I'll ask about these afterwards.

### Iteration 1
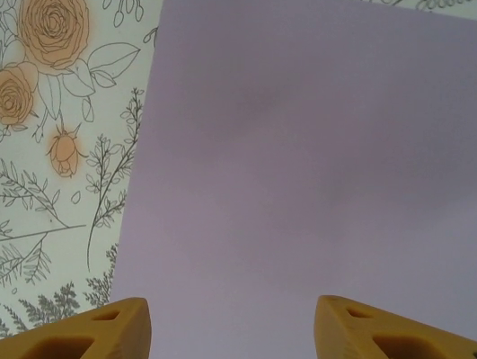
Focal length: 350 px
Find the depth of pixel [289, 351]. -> 139 millimetres

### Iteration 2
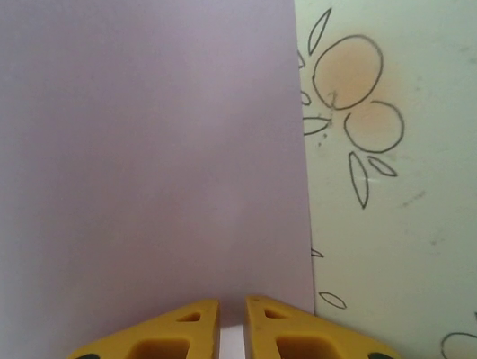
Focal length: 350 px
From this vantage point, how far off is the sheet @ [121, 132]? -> 79 millimetres

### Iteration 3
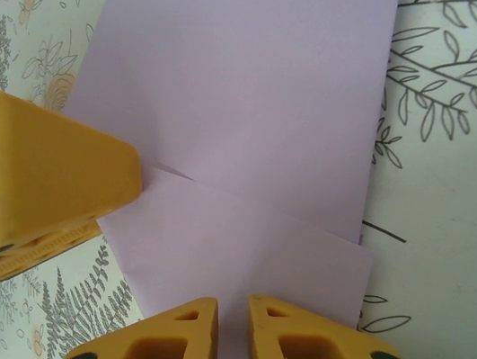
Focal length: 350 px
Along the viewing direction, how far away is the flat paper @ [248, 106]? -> 97 millimetres
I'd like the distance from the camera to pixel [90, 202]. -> 86 millimetres
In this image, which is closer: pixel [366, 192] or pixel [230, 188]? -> pixel [366, 192]

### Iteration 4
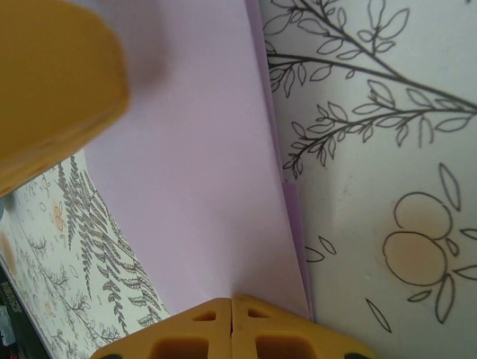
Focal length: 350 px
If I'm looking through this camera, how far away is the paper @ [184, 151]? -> 95 millimetres
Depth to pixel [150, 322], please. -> 134 millimetres
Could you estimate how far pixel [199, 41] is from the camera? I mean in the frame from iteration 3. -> 110 millimetres
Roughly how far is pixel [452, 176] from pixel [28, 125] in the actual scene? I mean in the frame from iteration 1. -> 174 millimetres
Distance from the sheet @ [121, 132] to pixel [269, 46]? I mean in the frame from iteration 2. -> 37 millimetres
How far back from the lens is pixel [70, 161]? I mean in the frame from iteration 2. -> 81 millimetres
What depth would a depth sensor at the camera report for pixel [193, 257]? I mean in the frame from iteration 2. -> 86 millimetres
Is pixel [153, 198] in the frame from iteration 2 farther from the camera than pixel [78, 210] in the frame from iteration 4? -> no
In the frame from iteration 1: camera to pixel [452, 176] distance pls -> 112 millimetres
